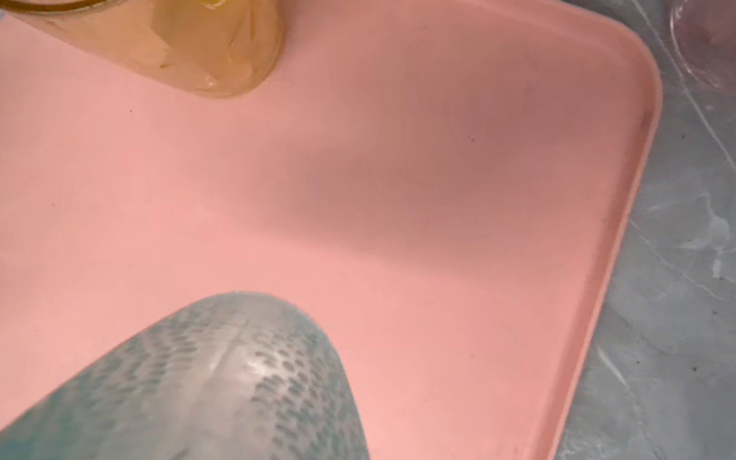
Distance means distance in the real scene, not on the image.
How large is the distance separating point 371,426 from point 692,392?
152 mm

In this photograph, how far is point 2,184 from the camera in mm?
298

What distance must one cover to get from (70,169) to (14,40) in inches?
2.46

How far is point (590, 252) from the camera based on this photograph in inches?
11.08

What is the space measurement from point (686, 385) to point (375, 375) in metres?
0.147

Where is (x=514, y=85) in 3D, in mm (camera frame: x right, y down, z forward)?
(69, -62, 285)

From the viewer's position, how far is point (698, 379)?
28.2 cm

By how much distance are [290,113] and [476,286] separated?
0.116m

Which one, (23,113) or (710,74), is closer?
(710,74)

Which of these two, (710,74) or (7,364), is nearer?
(710,74)

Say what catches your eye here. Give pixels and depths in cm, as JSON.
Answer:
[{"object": "tray", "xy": [418, 190], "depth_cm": 28.7}]

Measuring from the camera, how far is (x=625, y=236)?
0.935 ft

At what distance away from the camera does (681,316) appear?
0.283m

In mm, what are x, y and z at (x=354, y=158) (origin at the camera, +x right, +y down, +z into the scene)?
(-5, -31, 289)

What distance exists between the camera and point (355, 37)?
11.41 inches

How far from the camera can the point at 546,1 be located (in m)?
0.275

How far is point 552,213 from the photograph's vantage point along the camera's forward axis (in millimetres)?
283
